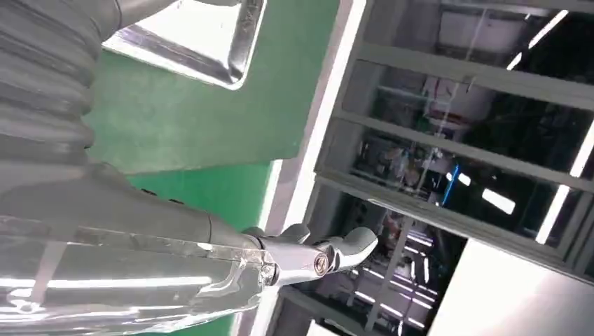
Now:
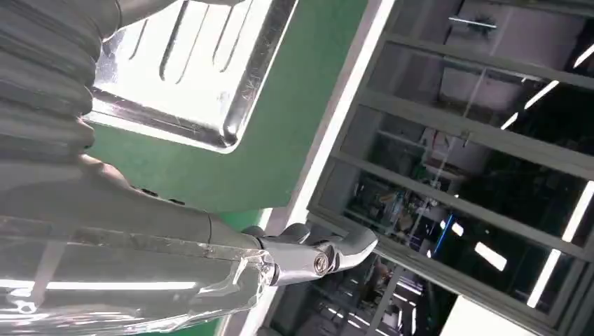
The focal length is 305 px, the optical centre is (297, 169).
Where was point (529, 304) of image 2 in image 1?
[538, 241]
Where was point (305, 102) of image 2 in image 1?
[304, 47]
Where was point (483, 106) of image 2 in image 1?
[486, 50]
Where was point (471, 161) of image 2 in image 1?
[475, 108]
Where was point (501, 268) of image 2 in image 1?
[510, 212]
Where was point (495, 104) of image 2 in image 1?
[498, 47]
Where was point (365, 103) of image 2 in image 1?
[363, 58]
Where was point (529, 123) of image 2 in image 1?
[534, 62]
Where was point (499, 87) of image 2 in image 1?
[502, 27]
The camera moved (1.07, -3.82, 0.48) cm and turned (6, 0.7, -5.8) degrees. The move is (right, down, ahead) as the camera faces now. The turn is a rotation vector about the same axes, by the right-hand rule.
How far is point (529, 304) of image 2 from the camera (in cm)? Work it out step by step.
In image 1: (538, 241)
Lens distortion: small
With the camera's turn undone = (538, 241) rotated by (-6, -0.7, 5.8) degrees = (530, 300)
Disparity in y = 300 − 304 = -4 px, too small to triangulate
Depth ≈ 246.2 cm
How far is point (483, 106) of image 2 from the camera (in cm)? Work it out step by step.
In image 1: (486, 50)
Lens distortion: small
With the camera's turn undone = (486, 50) rotated by (-6, -0.7, 5.8) degrees = (484, 105)
Disparity in x = 484 − 483 = 1 px, too small to triangulate
Depth ≈ 284.4 cm
